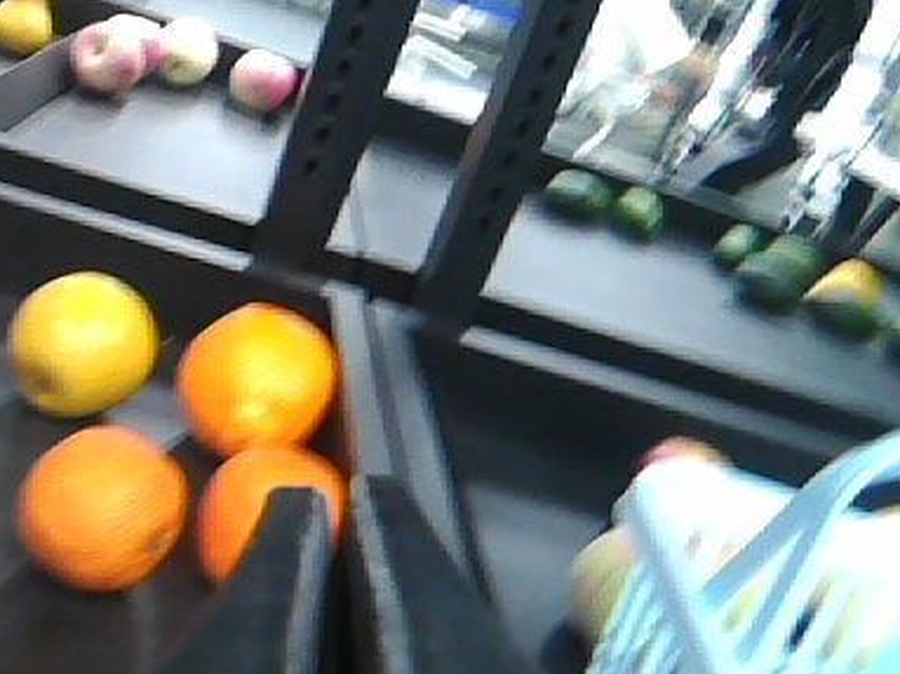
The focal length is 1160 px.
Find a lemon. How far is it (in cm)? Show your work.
Pixel: (85, 337)
Endpoints: (14, 377), (149, 310)
Span in the image = √((149 − 14)² + (377 − 310)²) = 151 px
True span ≈ 8.6 cm
Depth = focal length × true span ÷ span in the image = 1160 × 8.6 ÷ 151 = 66.1 cm
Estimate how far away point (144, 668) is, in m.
0.527
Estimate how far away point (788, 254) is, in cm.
163.5
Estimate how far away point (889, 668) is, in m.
0.559
